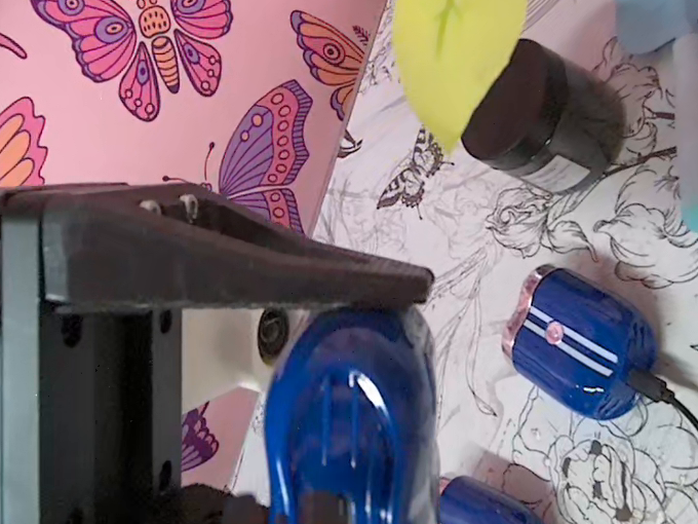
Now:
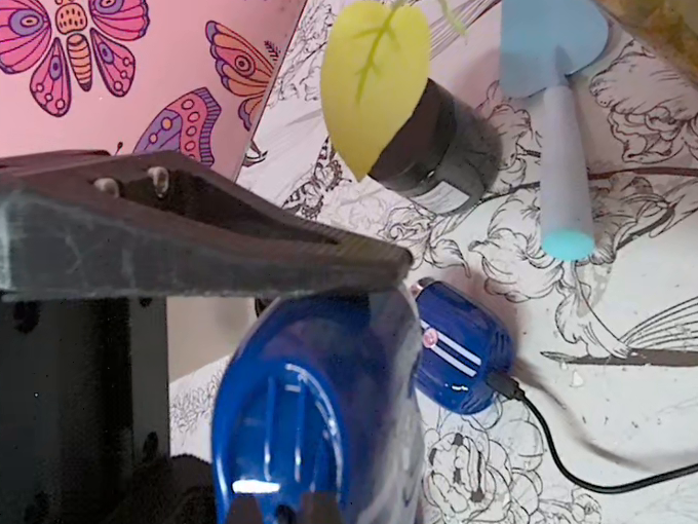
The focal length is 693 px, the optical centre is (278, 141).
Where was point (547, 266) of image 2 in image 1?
[692, 244]
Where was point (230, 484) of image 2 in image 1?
moved
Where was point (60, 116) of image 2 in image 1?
[150, 121]
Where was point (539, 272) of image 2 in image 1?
[682, 252]
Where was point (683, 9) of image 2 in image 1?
out of view
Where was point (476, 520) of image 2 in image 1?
out of view
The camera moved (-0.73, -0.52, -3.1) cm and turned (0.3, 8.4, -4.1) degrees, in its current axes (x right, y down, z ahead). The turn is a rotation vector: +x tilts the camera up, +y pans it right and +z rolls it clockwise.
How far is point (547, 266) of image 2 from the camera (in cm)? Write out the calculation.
Match in image 1: (692, 244)
Lens distortion: small, but non-square pixels can throw off triangulation
Estimated depth ≈ 38.2 cm
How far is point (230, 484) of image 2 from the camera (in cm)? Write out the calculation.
Match in image 1: it moved, so can't triangulate
Estimated depth ≈ 11.8 cm
